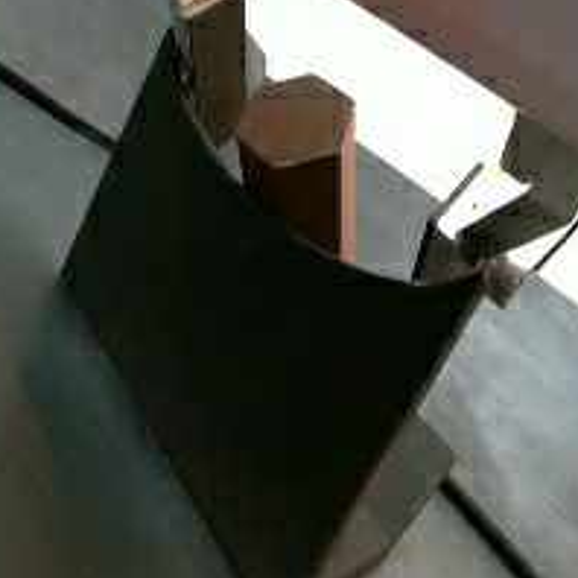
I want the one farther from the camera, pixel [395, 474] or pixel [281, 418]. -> The more distant is pixel [395, 474].
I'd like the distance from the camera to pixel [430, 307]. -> It's about 0.10 metres away.
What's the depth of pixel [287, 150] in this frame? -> Somewhere near 0.12 metres.
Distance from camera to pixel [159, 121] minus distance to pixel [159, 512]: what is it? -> It's 0.04 metres deeper.
